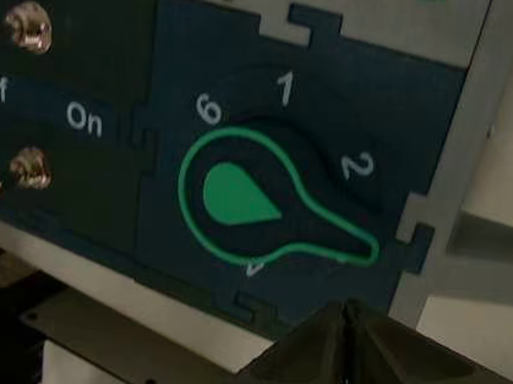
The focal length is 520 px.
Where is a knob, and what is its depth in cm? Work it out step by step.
Location: (258, 204)
Endpoints: (278, 259), (279, 140)
Apparent span = sqrt((279 - 278)^2 + (259 - 140)^2) = 119 px
Actual span ≈ 3.5 cm
Depth = focal length * actual span / apparent span = 520 * 3.5 / 119 = 15.3 cm
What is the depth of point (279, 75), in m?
0.16
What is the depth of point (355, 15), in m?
0.14
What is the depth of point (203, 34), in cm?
16.3
